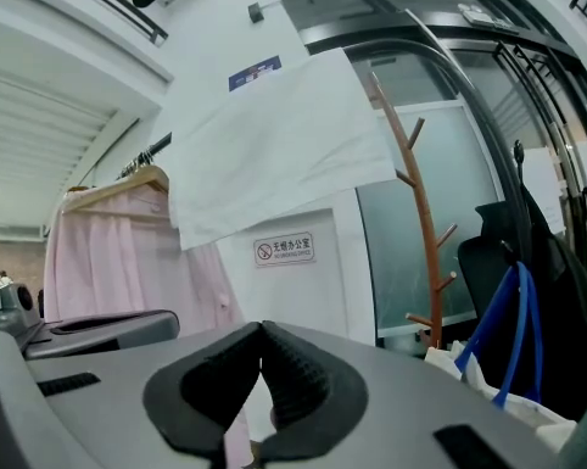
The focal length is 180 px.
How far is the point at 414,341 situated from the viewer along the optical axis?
1.00m

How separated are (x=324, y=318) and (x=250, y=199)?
584 millimetres

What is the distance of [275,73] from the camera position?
0.29m

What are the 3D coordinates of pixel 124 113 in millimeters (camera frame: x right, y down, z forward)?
(-1440, -1084, 1027)

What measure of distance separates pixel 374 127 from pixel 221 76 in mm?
1110

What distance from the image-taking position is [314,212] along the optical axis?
0.69 metres

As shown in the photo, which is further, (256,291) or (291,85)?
(256,291)

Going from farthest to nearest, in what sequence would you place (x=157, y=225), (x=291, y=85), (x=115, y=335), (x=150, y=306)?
(x=157, y=225) > (x=150, y=306) > (x=291, y=85) > (x=115, y=335)

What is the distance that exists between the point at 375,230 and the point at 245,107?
0.89m

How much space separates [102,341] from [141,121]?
1.83m

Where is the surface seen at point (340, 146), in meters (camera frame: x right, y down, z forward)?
(0.072, -0.129, 0.259)

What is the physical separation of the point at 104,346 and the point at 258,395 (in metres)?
0.94

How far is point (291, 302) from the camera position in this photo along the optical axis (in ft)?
2.37

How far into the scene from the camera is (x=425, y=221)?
482 mm

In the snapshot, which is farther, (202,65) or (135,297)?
(202,65)

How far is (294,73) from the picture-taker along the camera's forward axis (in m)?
0.28

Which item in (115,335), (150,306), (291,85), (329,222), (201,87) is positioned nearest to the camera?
(115,335)

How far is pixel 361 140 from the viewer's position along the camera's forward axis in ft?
0.84

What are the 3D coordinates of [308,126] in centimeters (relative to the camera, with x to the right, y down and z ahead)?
(2.8, -17.1, 26.9)

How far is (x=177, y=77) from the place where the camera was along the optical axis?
976 mm

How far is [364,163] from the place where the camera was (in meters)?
0.25

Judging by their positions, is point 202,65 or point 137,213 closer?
point 137,213

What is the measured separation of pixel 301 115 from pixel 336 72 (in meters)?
0.11
